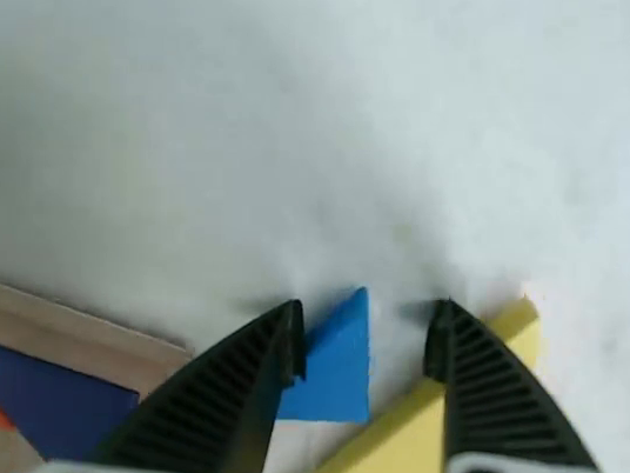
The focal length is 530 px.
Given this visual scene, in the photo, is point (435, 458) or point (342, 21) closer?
point (342, 21)

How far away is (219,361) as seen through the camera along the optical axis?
105 millimetres

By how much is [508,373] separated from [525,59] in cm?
6.0

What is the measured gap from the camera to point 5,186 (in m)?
0.119

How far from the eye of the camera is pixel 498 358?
102 mm

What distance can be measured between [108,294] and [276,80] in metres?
0.067

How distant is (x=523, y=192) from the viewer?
113 millimetres

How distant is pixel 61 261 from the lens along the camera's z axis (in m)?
0.127

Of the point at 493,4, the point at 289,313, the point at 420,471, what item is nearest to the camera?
the point at 493,4

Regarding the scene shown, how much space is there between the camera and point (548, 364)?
0.133 metres

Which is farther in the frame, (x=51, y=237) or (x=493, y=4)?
(x=51, y=237)

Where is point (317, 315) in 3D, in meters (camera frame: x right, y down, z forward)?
(0.001, 0.020, 0.130)

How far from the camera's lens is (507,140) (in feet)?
0.355

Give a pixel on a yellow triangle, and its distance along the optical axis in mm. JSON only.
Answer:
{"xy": [394, 467], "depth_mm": 141}

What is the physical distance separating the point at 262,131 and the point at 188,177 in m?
0.020

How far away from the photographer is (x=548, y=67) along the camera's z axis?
10.2cm

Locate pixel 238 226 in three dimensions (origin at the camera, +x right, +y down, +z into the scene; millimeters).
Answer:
(-17, -2, 120)
